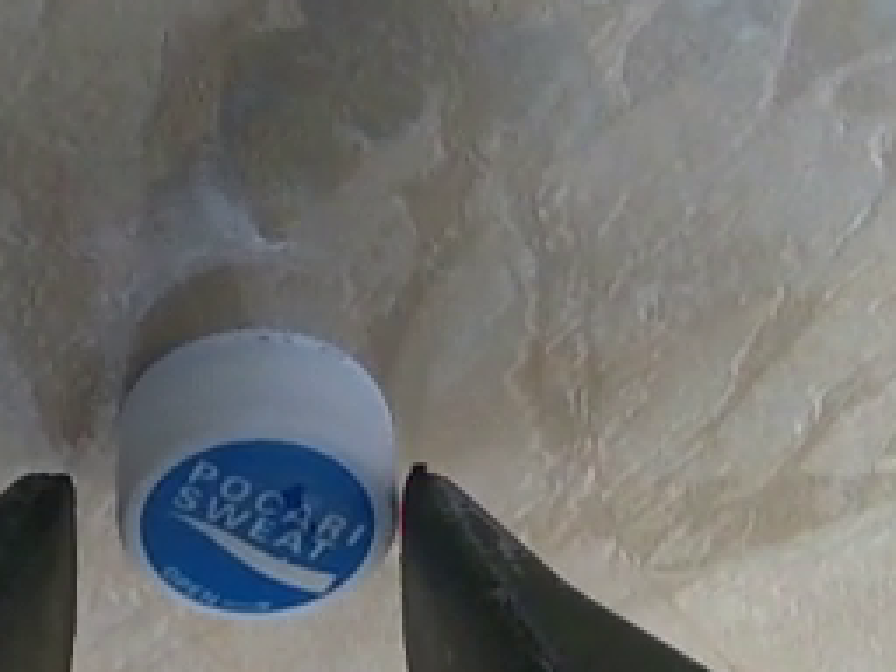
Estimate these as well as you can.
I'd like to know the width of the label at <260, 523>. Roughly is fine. The span of the label at <260, 523> from edge to edge is 24 mm.
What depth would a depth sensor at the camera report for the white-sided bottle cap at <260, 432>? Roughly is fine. The range from the camera to the white-sided bottle cap at <260, 432> is 133 mm.
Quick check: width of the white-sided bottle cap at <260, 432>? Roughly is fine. Side to side, the width of the white-sided bottle cap at <260, 432> is about 28 mm.
